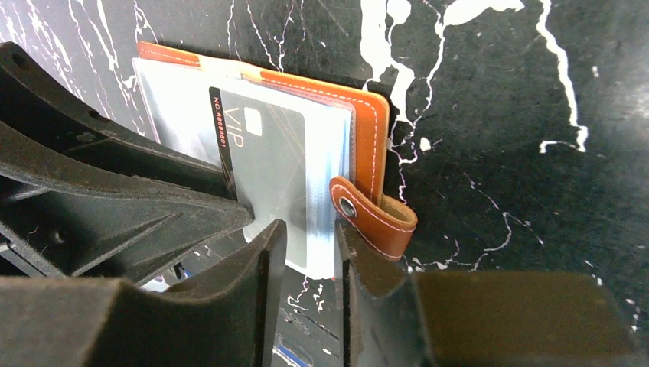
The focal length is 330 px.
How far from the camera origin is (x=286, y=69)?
5.34 inches

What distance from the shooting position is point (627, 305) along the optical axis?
0.097 meters

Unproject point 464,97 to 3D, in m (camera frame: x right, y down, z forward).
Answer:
(0.042, -0.027, 0.099)

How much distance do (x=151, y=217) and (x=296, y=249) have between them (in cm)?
6.8

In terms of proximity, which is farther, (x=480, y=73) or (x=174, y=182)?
(x=174, y=182)

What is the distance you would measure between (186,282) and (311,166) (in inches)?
2.78

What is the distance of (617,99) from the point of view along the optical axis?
0.078m

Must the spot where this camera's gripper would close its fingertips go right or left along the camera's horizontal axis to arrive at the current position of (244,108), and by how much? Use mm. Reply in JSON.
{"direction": "left", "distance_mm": 26}

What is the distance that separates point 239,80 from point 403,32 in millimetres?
73

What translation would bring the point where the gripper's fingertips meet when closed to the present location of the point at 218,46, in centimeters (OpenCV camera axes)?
(-4.2, -8.4, 0.5)

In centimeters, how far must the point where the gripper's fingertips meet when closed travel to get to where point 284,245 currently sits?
1.4

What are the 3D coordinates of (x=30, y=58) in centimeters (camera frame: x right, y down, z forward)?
(-12.8, -5.6, 14.3)

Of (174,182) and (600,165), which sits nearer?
(600,165)

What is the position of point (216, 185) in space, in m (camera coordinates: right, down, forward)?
(-0.059, -0.001, 0.179)

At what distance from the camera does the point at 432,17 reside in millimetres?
94

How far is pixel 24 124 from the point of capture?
0.452 feet

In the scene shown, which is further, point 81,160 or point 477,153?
point 81,160

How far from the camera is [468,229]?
11.8 cm

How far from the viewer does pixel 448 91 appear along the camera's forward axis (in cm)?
10.1

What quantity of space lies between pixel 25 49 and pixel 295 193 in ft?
1.210

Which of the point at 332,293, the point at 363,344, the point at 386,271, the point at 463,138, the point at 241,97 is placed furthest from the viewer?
the point at 332,293

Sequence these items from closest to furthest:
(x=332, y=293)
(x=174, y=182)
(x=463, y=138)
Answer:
1. (x=463, y=138)
2. (x=174, y=182)
3. (x=332, y=293)

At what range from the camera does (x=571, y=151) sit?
0.088m

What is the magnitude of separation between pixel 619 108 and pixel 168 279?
0.405 m

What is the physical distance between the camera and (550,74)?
0.084m

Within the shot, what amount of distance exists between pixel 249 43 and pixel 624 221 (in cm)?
14.3

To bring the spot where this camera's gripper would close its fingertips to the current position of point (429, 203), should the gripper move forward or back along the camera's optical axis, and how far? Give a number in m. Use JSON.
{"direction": "back", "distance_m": 0.026}
